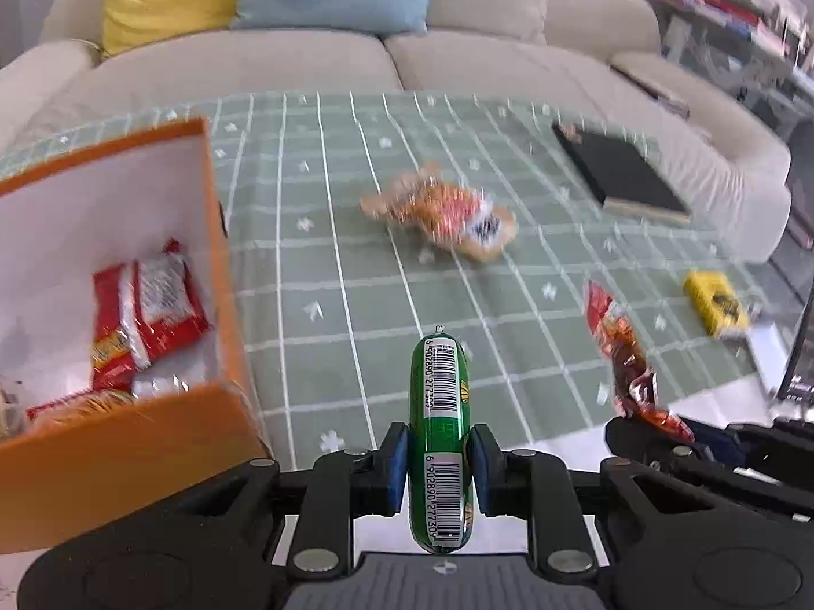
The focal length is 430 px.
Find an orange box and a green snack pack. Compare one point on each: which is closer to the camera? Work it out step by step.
Orange box: pixel (96, 208), depth ≈ 22.4 cm
Green snack pack: pixel (440, 422), depth ≈ 13.1 cm
Compare the depths: 13.1 < 22.4
Answer: green snack pack
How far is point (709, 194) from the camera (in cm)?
75.6
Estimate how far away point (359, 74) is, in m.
0.594
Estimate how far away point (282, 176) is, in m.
0.386
